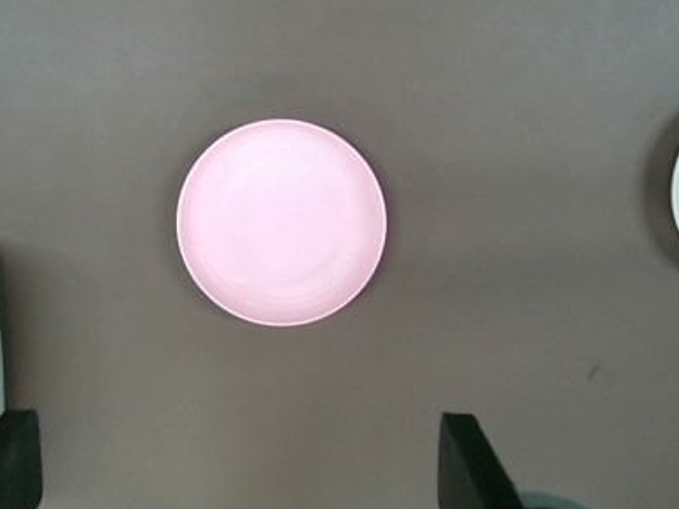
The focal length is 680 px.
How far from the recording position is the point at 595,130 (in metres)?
0.67

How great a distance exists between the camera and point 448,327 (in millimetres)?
709

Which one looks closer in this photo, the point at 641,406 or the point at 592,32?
the point at 592,32

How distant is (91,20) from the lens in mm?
600

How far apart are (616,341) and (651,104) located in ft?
0.80

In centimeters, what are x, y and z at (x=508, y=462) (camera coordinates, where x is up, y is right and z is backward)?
(-21.8, 17.6, -75.2)

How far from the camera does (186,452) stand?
715mm

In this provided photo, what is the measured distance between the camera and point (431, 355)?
0.71 metres

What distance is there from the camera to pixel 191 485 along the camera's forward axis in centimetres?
72.4

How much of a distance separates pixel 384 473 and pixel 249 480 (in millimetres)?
142

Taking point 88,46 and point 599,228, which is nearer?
point 88,46

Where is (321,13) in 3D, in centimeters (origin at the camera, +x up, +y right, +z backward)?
(22.7, -1.8, -62.1)

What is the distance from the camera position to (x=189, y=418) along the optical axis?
706 mm

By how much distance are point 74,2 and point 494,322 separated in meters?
0.52

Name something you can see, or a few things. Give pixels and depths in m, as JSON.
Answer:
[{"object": "pink plate", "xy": [280, 219], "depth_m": 0.661}]

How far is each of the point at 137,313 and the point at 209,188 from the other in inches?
5.87

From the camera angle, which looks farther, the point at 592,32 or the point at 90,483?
the point at 90,483

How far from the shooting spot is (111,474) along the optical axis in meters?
0.71
